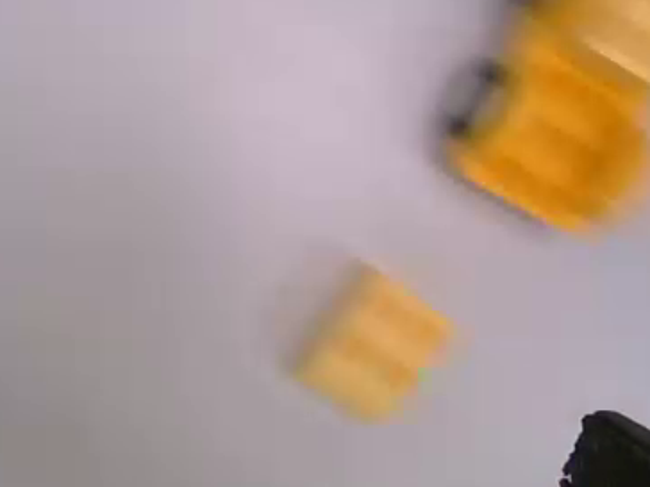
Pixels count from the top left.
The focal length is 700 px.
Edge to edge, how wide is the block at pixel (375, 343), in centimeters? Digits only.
4.1
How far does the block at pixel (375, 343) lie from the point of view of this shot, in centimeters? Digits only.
22.9
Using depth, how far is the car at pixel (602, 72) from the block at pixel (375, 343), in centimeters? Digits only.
11.1
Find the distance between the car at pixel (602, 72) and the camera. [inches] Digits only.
8.5
